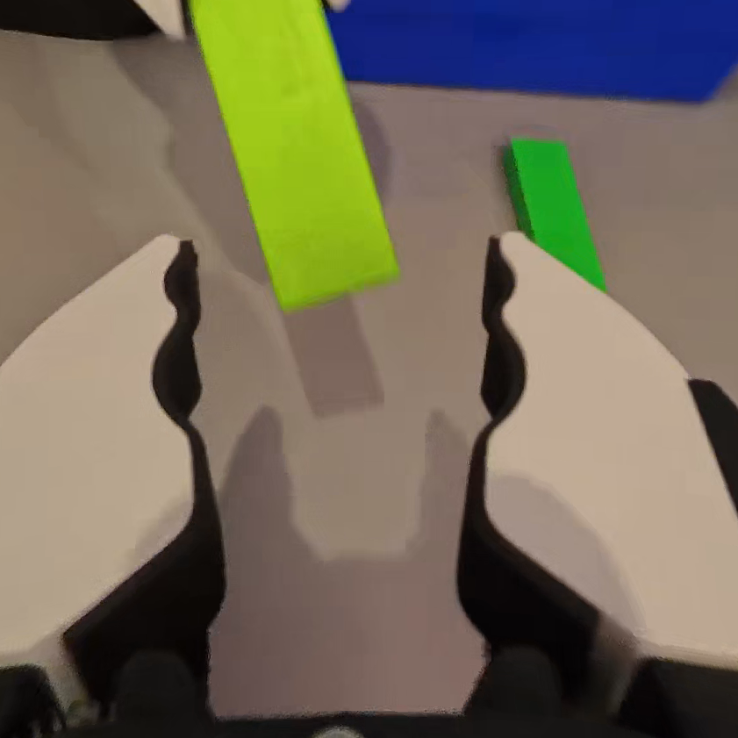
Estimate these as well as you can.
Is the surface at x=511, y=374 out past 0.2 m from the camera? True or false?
False
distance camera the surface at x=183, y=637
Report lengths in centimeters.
About 7.9 cm
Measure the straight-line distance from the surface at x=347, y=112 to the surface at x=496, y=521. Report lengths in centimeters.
About 11.2 cm
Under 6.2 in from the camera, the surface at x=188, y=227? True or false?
False
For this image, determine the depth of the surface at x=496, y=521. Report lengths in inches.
About 3.0 in
